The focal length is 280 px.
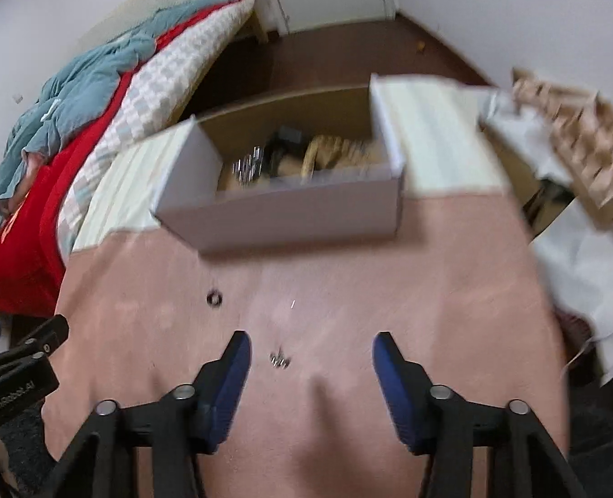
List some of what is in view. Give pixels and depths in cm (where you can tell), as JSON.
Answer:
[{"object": "pink cloth", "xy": [314, 412], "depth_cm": 16.3}, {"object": "small dark ring", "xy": [214, 298]}, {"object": "open white cardboard box", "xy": [296, 217], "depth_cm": 19.7}, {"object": "tiny silver pin", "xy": [292, 304], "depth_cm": 20.5}]

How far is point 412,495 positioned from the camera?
11.7cm

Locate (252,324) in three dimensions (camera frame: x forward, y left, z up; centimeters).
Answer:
(20.4, 4.1, -5.7)

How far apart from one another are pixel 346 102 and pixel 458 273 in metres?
0.177

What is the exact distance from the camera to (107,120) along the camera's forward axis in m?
0.472

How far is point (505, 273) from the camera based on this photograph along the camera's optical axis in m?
0.174

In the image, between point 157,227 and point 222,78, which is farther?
point 222,78

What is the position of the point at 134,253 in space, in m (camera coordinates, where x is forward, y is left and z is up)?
(0.277, 0.197, -0.002)

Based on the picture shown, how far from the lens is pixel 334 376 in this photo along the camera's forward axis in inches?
6.78

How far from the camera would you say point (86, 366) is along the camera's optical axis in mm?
222

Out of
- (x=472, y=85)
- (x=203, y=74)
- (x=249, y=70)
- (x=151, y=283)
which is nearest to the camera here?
(x=151, y=283)

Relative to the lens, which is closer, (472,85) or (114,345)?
(114,345)

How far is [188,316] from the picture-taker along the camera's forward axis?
0.221 metres

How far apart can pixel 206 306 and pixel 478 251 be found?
0.225 meters

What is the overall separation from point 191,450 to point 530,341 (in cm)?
21.2

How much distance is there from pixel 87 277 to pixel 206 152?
0.716 ft

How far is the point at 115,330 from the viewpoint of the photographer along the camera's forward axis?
235 millimetres

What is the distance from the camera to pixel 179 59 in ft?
2.096
